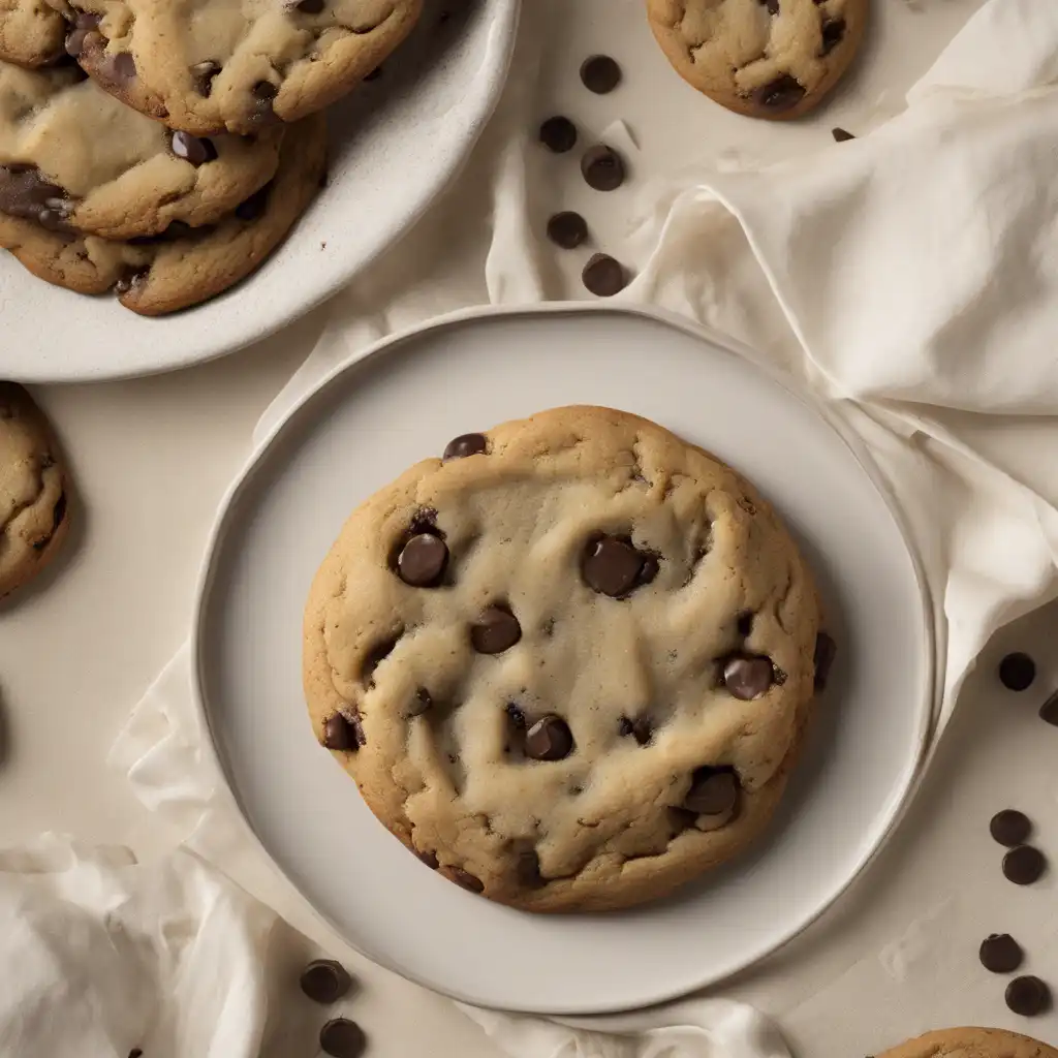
**How wide must the gripper open to fit around the plate rim at (x=697, y=334) (cm)?**
15.4

**What's the actual width across the dark chocolate chip at (x=615, y=566) (cm)?**
1.2

**How broad is the chocolate chip cookie at (x=566, y=661) (cm)?**
10.2

**Can you tell how far the plate rim at (x=697, y=334) is from the camera (cm)?**
38.4

**Next, the distance between the dark chocolate chip at (x=615, y=566) and the plate rim at (x=697, y=334). Measure in cm.**
5.3

